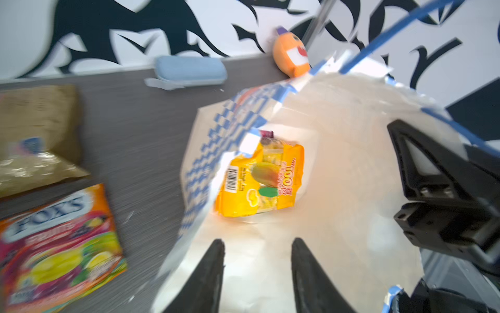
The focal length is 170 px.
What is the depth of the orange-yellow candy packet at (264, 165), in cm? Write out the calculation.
Actual size ~ 13.3 cm
Edge pixels: (253, 214), (271, 138)
Size in the image = sqrt((271 - 253)**2 + (214 - 138)**2) = 78 px
Depth = focal length * actual size / size in the image = 170 * 13.3 / 78 = 29.0 cm
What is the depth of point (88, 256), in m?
0.26
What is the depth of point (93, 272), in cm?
25.8
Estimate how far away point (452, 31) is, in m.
0.41
